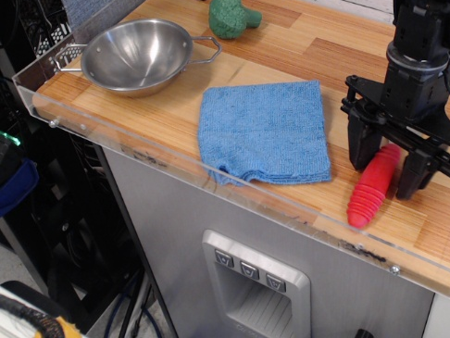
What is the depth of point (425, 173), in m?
0.385
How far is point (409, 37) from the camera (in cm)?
35.4
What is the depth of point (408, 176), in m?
0.393
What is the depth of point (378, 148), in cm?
44.3
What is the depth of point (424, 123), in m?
0.380
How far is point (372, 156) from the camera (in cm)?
44.2
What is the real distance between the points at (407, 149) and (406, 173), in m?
0.017
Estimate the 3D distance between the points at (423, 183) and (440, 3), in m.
0.138
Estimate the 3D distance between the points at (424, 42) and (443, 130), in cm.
6.5
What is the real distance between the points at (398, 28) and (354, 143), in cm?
10.4
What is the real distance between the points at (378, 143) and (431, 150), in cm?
6.5
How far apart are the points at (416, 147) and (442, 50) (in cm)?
7.0
